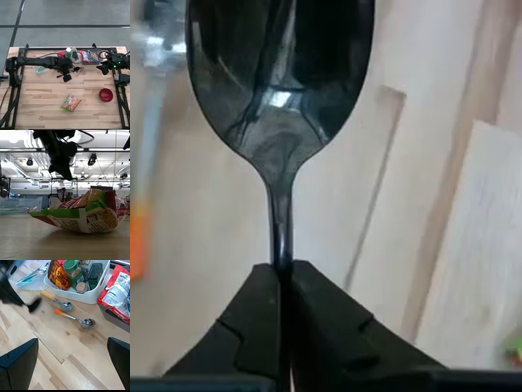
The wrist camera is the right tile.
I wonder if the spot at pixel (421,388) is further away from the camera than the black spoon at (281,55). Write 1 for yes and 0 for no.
0
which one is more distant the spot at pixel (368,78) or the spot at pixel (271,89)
The spot at pixel (368,78)
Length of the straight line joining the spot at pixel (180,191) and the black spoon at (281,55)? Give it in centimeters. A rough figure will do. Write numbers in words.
Fifteen centimetres
